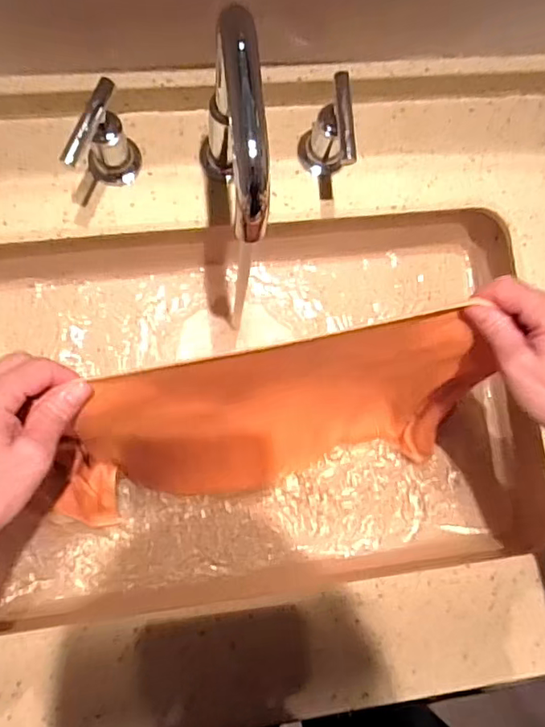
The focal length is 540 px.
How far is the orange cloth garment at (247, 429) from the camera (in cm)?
52.3
